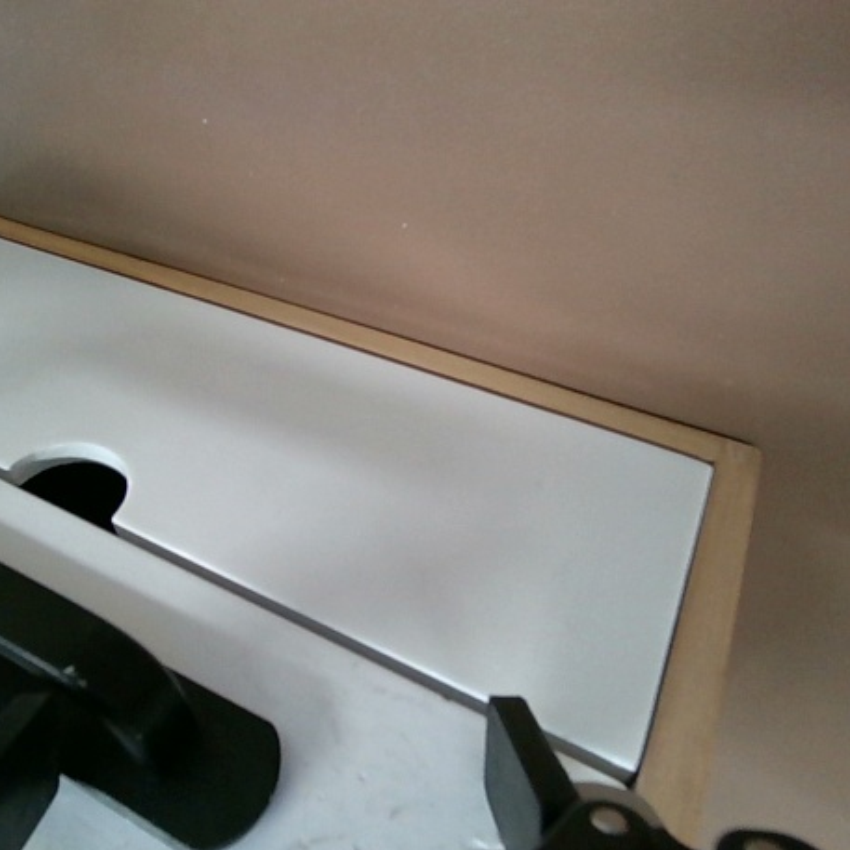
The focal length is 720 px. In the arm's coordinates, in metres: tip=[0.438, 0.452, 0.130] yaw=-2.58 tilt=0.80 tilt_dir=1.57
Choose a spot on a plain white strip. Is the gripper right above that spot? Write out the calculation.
Plain white strip: pixel (374, 467)
Going straight down, the gripper lands at: (474, 388)
Gap right in the picture ≈ -0.009 m
Gap up in the picture ≈ 0.012 m (as if seen from straight overhead; perspective puts the point's pixel below the landing spot)
Picture right, in the arm's axes = (cos(yaw), sin(yaw)) = (cos(-2.58), sin(-2.58)) = (-0.846, -0.533)
Picture up, in the arm's axes = (-sin(yaw), cos(yaw)) = (0.533, -0.846)
Move = gap right × picture right + gap up × picture up = -0.009 × (-0.846, -0.533) + 0.012 × (0.533, -0.846) = (0.014, -0.005) m
New position = tip + move = (0.438, 0.452) + (0.014, -0.005) = (0.452, 0.447) m
Length of the move = √(0.014² + (-0.005)²) = 0.015 m
Lined up (within 0.02 m)? 0.015 < 0.02, so yes
